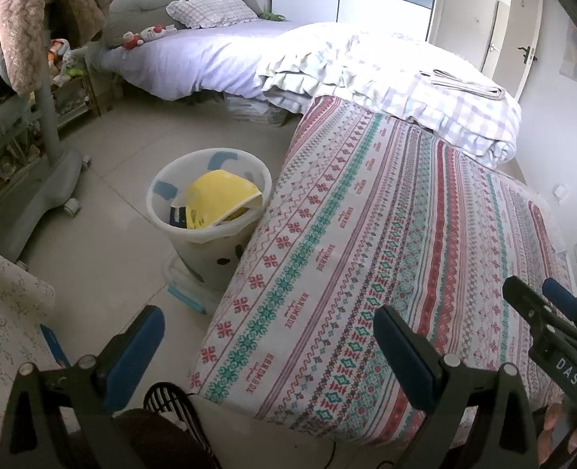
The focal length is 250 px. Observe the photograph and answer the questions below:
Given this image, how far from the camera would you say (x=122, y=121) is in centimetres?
104.2

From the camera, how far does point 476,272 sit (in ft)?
0.92

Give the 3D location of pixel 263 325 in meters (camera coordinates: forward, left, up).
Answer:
(0.220, 0.022, -0.084)

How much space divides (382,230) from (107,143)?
122.5 cm

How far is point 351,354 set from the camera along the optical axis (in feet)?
0.69

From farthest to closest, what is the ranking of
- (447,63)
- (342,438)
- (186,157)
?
(447,63)
(186,157)
(342,438)

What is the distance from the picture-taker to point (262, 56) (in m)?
0.62

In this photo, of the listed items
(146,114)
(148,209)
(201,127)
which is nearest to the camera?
(148,209)

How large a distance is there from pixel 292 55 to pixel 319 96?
13.0 centimetres

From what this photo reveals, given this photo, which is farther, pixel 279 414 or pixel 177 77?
pixel 177 77

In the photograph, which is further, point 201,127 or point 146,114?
point 146,114

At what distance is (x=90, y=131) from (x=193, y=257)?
1322 millimetres

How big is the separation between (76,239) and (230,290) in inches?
27.62

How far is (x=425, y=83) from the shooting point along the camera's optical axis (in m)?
0.42

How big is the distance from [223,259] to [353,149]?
0.29 metres

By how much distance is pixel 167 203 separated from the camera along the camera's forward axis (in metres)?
0.38

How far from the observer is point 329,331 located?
223 mm

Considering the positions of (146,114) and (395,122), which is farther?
(146,114)

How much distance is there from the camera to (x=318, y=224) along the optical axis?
0.30 m

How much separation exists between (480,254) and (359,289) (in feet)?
0.75

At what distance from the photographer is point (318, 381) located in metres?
0.19

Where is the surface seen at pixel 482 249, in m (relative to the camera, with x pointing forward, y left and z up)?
(0.309, -0.309, -0.021)

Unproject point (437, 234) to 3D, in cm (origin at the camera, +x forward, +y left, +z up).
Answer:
(31.4, -21.4, 0.0)
